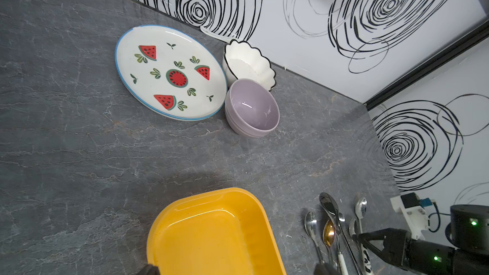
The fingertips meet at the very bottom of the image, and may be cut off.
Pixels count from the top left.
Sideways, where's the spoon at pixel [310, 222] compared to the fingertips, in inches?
Right 6 in.
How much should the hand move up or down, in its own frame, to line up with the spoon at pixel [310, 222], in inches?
Down 8 in.
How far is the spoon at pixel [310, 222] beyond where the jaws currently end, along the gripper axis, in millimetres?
241 mm.
